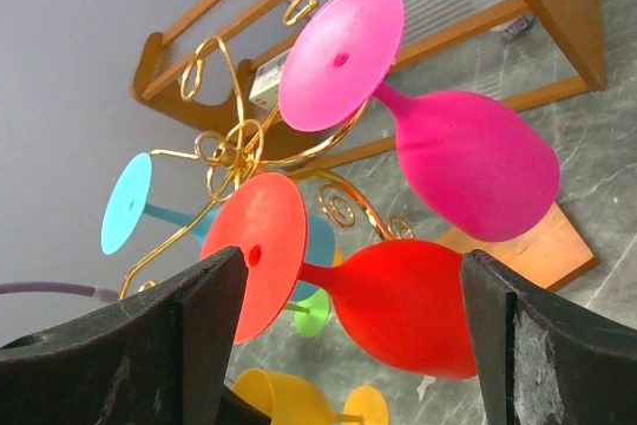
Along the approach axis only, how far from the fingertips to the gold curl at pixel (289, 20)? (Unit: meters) Around 0.185m
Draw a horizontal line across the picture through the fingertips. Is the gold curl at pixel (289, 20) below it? No
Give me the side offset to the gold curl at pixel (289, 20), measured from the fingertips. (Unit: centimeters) Left 4.8cm
